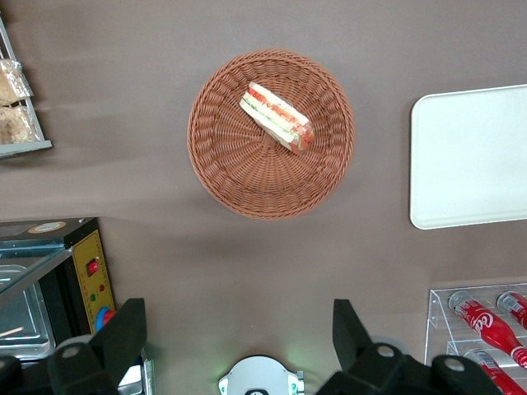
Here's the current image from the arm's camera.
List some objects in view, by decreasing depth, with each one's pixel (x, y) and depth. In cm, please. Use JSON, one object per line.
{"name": "clear plastic bin", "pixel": [447, 333], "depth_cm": 73.1}
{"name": "white rectangular tray", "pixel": [468, 149], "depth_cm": 62.0}
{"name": "brown wicker basket", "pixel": [240, 164], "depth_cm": 61.5}
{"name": "red soda bottle", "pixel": [488, 326], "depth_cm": 61.2}
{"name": "packaged bread", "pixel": [17, 124], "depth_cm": 56.2}
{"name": "black yellow toaster oven", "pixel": [55, 285], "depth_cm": 55.2}
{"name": "wrapped sandwich", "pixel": [289, 127], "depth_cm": 48.1}

